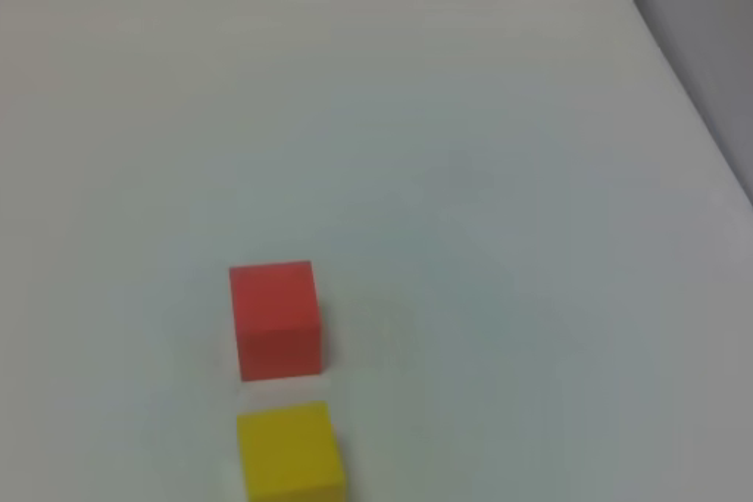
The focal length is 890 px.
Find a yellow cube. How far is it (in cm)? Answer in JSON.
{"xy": [290, 468], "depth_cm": 36.9}
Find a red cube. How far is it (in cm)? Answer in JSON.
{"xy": [278, 318], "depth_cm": 41.6}
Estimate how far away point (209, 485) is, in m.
0.406
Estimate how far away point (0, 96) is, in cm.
57.2
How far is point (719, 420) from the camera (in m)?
0.445
